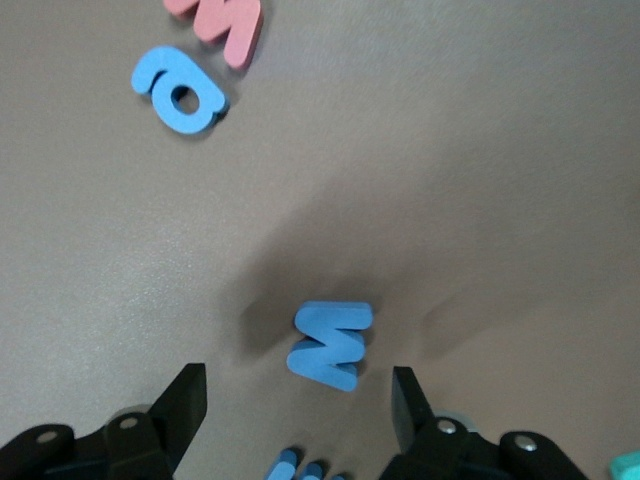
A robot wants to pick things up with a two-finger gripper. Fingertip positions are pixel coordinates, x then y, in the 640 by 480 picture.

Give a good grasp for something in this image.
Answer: [[100, 46], [264, 137]]

